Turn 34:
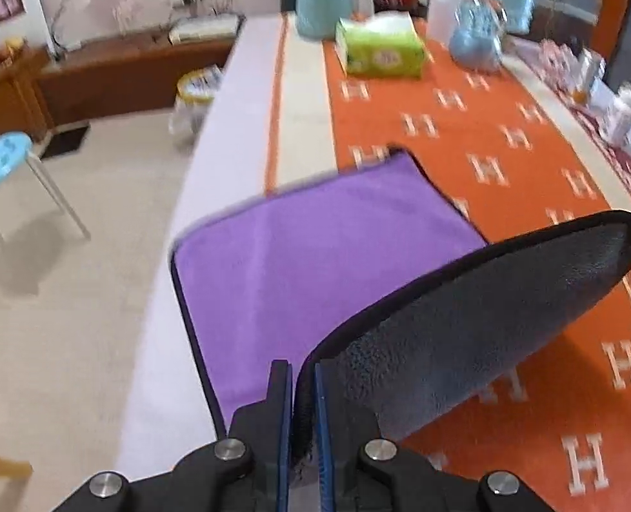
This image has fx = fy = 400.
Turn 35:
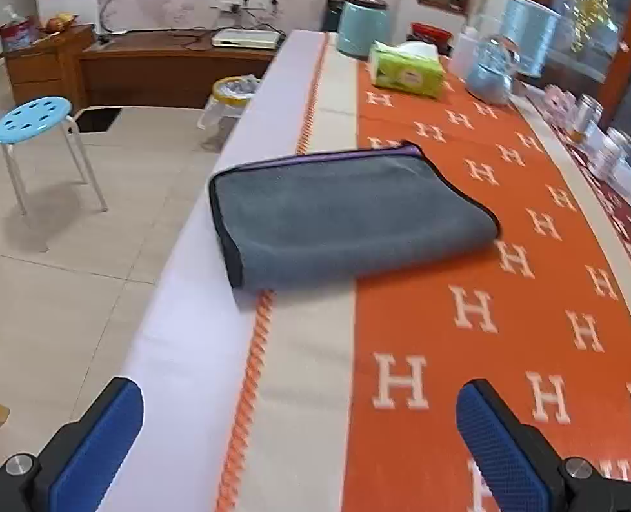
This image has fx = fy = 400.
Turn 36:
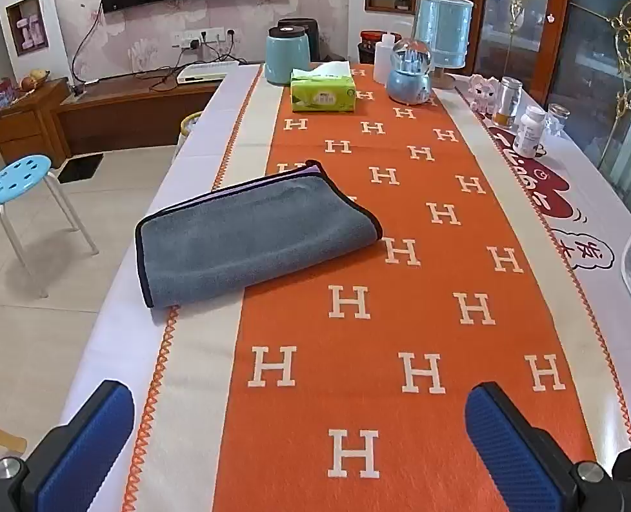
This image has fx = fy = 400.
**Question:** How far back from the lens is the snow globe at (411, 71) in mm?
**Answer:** approx. 811 millimetres

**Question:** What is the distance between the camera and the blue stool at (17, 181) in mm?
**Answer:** approx. 1163 millimetres

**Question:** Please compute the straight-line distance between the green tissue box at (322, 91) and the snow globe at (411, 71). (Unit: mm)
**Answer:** approx. 221 millimetres

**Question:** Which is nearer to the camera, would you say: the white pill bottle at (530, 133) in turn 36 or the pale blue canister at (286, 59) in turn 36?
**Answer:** the white pill bottle

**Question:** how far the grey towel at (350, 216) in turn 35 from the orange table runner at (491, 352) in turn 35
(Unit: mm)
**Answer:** approx. 197 millimetres

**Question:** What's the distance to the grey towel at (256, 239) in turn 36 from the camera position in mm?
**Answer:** approx. 498 millimetres

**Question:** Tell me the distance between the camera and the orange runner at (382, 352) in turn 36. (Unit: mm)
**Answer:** approx. 398 millimetres

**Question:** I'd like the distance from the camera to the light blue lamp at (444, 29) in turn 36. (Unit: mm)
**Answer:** approx. 829 millimetres

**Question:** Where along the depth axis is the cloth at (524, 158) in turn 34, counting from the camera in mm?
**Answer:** approx. 478 millimetres

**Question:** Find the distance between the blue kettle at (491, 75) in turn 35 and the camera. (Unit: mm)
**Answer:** approx. 724 millimetres

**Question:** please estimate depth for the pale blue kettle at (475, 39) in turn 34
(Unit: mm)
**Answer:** approx. 611 millimetres

